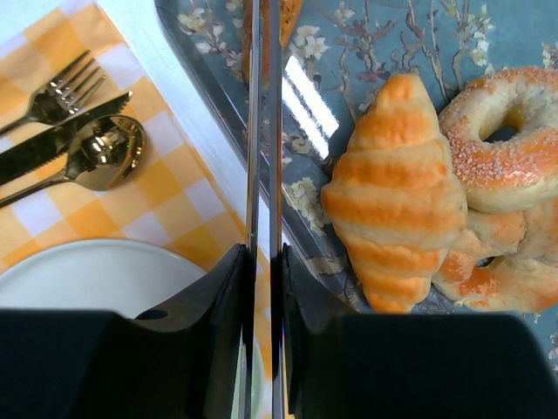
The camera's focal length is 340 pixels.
camera range to the point at 21,17 (centimeters): 22
camera range to the point at 320,34 (centimeters): 23
camera range to the point at 327,177 (centimeters): 24
camera range to the point at 242,249 (centimeters): 14
camera range to the point at 532,91 (centimeters): 19
camera range to the point at 113,140 (centimeters): 20
